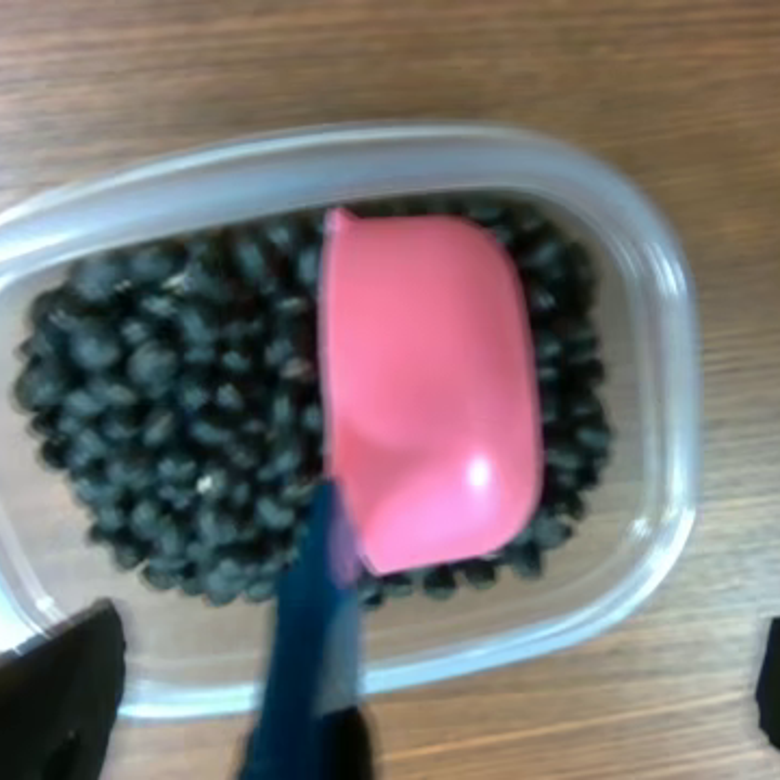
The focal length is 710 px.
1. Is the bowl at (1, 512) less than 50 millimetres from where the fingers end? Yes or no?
No.
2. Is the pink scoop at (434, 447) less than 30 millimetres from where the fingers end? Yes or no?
No.
